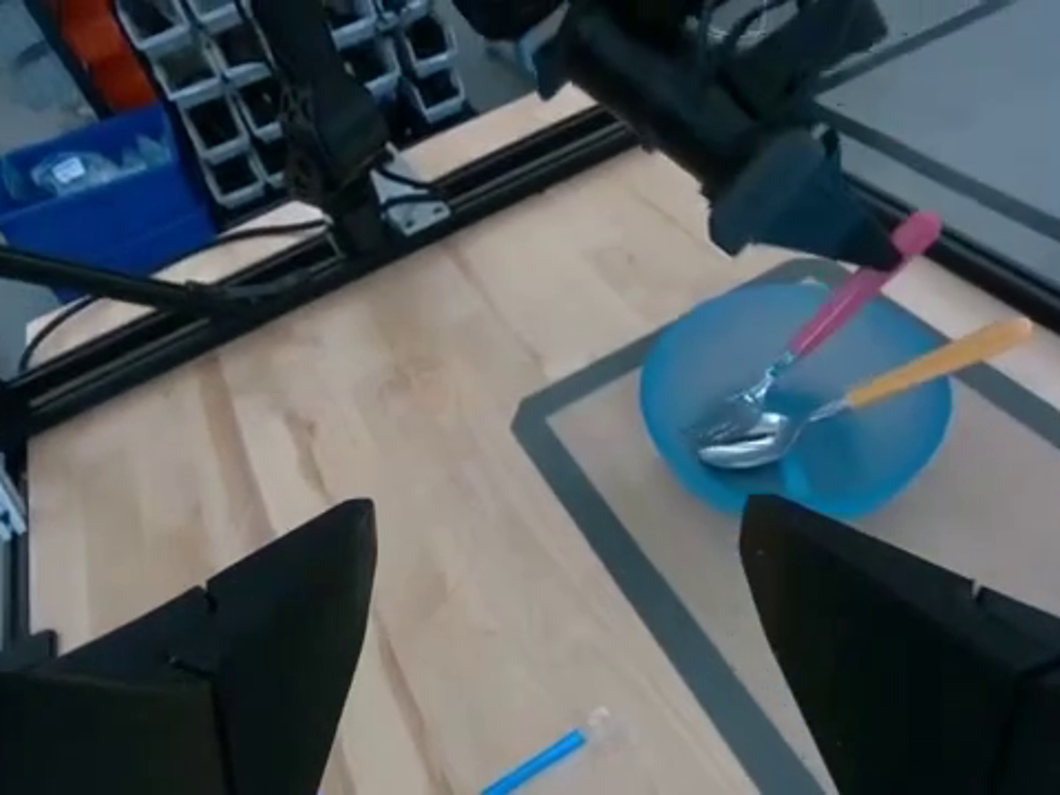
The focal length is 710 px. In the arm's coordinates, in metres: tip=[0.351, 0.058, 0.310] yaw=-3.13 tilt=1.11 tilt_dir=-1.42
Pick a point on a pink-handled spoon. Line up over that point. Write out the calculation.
Pink-handled spoon: pixel (818, 332)
Going straight down, the gripper lands: below the picture
Offset right in the picture: about 0.130 m
Offset up in the picture: about 0.262 m
Picture right, in the arm's axes = (cos(yaw), sin(yaw)) = (cos(-3.13), sin(-3.13)) = (-1.000, -0.012)
Picture up, in the arm's axes = (-sin(yaw), cos(yaw)) = (0.012, -1.000)
Move = offset right * picture right + offset up * picture up = 0.130 * (-1.000, -0.012) + 0.262 * (0.012, -1.000) = (-0.127, -0.264) m
Target = tip + move = (0.351, 0.058) + (-0.127, -0.264) = (0.224, -0.206) m
Distance to move = sqrt((-0.127)^2 + (-0.264)^2) = 0.293 m
Lined up before moving (within 0.02 m)? 0.293 >= 0.02, so no
